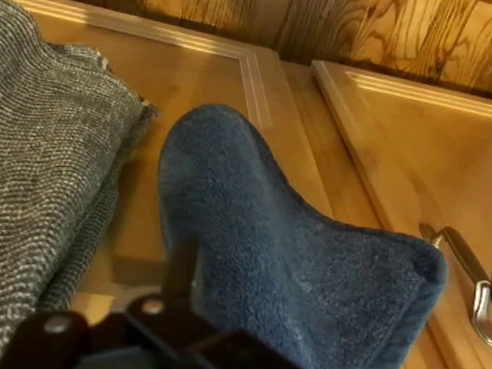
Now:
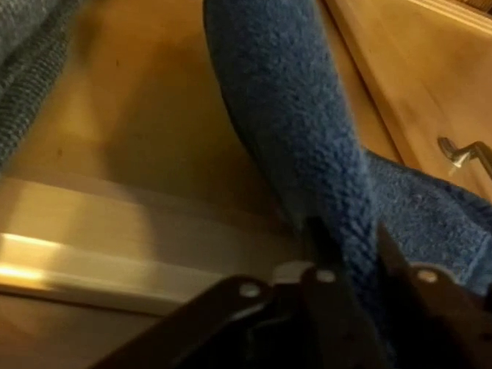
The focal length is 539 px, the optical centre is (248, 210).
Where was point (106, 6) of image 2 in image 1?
[148, 147]
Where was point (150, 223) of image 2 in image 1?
hidden
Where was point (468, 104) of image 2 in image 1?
[459, 187]
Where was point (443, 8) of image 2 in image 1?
[444, 100]
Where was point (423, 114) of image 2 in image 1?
[409, 204]
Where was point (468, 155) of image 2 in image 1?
[441, 238]
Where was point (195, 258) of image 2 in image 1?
hidden
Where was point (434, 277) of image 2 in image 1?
on the gripper
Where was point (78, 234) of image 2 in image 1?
hidden
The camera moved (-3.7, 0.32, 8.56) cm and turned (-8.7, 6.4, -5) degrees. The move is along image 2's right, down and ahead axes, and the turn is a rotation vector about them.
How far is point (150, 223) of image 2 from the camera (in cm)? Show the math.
In image 1: hidden, so can't triangulate
Depth by eye ≈ 19.5 cm
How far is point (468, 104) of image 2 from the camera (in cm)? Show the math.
In image 1: (459, 187)
Lens distortion: small
With the camera's turn undone = (459, 187) rotated by (8.7, -6.4, 5) degrees = (400, 122)
Parallax in x = 400 − 468 = -68 px
Pixels from centre = 400 − 248 = 152 px
Depth = (focal length × move right − pixels from centre × move ahead) ÷ parallax = (539 × (-3.7) − 152 × 8.56) ÷ (-68) = (-1994.3 − 1301.12) ÷ (-68) = -3295.42 ÷ (-68) = 48.5 cm
